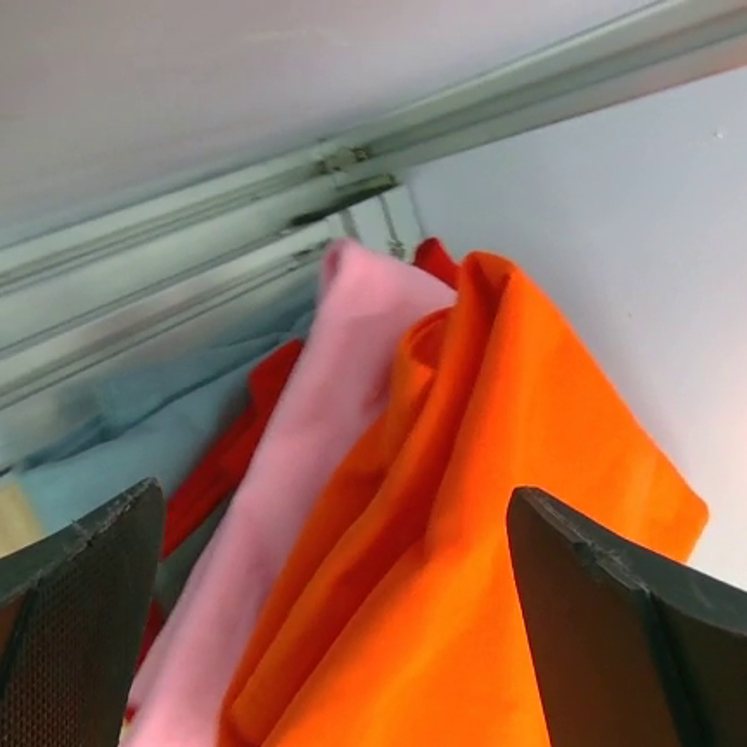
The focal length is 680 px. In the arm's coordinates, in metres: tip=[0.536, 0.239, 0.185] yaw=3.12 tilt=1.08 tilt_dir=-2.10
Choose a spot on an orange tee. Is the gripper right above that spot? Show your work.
Orange tee: pixel (495, 573)
Spot straight below the gripper: (95, 468)
Error right in the picture ≈ 0.059 m
Error up in the picture ≈ -0.025 m
Picture right, in the arm's axes = (cos(yaw), sin(yaw)) = (cos(3.12), sin(3.12)) = (-1.000, 0.022)
Picture up, in the arm's axes = (-sin(yaw), cos(yaw)) = (-0.022, -1.000)
Move = error right × picture right + error up × picture up = 0.059 × (-1.000, 0.022) + (-0.025) × (-0.022, -1.000) = (-0.058, 0.026) m
New position = tip + move = (0.536, 0.239) + (-0.058, 0.026) = (0.478, 0.265) m
Distance to move = √((-0.058)² + 0.026²) = 0.064 m
Lined up (within 0.02 m)? 0.064 ≥ 0.02, so no
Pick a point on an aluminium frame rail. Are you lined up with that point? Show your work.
Aluminium frame rail: pixel (151, 227)
Spot straight below the gripper: (95, 468)
Error right in the picture ≈ 0.053 m
Error up in the picture ≈ 0.112 m
Picture right, in the arm's axes = (cos(yaw), sin(yaw)) = (cos(3.12), sin(3.12)) = (-1.000, 0.022)
Picture up, in the arm's axes = (-sin(yaw), cos(yaw)) = (-0.022, -1.000)
Move = error right × picture right + error up × picture up = 0.053 × (-1.000, 0.022) + 0.112 × (-0.022, -1.000) = (-0.055, -0.111) m
New position = tip + move = (0.536, 0.239) + (-0.055, -0.111) = (0.481, 0.128) m
Distance to move = √((-0.055)² + (-0.111)²) = 0.124 m
Lined up (within 0.02 m)? 0.124 ≥ 0.02, so no
